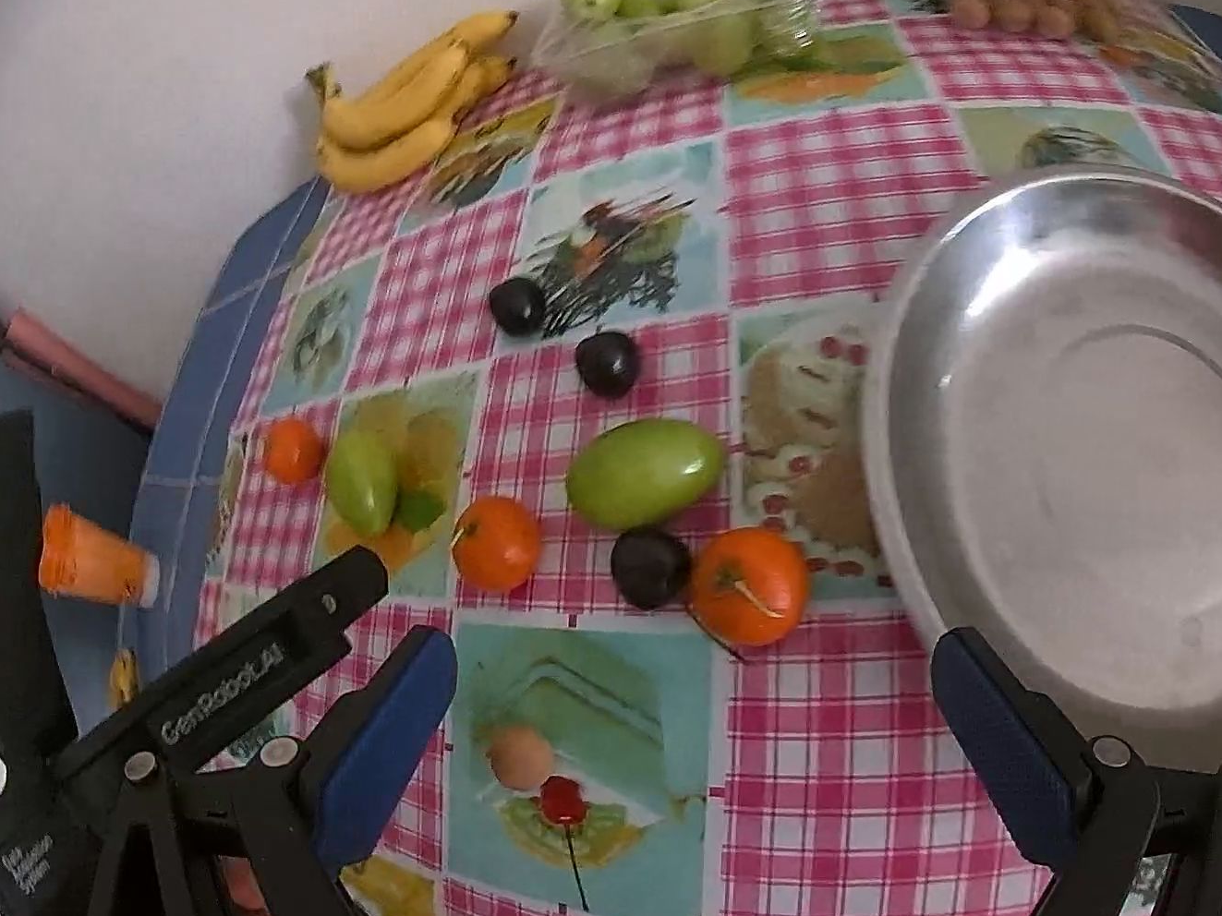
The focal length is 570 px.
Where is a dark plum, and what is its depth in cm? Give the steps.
Location: (649, 567)
Edge pixels: (650, 527), (650, 610)
Size in the image = 610 − 527 = 83 px
Actual size ≈ 2.8 cm
Depth = focal length × actual size / size in the image = 570 × 2.8 / 83 = 19.2 cm
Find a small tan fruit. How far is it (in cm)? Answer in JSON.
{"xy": [520, 754], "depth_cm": 17.5}
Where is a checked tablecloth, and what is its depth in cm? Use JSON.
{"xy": [786, 805], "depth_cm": 16.2}
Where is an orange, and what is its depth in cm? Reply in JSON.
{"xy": [751, 585], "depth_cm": 16.2}
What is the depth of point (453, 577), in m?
0.236
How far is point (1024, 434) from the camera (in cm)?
17.7
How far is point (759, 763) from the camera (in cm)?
17.0
